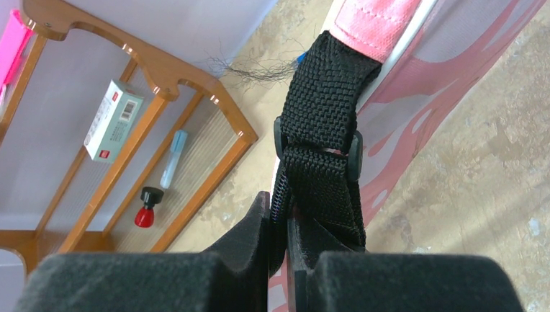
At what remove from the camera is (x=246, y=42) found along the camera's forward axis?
0.577 m

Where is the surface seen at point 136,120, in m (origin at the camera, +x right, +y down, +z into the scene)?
(-0.201, -0.051, 0.459)

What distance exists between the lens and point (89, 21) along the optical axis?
1.339ft

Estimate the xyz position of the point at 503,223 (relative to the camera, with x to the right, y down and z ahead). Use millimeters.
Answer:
(216, 64, 285)

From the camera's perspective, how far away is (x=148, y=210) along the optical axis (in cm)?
60.5

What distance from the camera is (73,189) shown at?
0.570m

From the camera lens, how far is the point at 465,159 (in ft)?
1.037

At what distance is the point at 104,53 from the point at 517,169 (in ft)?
1.844

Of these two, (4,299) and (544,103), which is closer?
(544,103)

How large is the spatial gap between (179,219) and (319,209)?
1.654ft

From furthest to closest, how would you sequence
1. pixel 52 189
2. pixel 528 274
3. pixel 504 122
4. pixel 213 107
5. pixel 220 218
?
pixel 52 189 → pixel 213 107 → pixel 220 218 → pixel 504 122 → pixel 528 274

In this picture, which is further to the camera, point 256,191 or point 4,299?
point 4,299

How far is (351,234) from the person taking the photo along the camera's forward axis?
0.114 m

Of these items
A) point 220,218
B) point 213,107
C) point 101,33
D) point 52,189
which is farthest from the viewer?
point 52,189

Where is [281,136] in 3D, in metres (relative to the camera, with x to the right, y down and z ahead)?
(0.002, -0.006, 0.098)

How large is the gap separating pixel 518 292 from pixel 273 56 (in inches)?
17.45

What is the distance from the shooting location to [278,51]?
20.46 inches

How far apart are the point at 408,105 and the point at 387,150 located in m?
0.033

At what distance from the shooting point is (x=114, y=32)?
44.3cm

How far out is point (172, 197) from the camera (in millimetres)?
626

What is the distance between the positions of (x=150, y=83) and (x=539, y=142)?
43.5 centimetres

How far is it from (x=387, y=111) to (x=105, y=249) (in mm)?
779

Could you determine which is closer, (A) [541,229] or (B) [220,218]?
(A) [541,229]
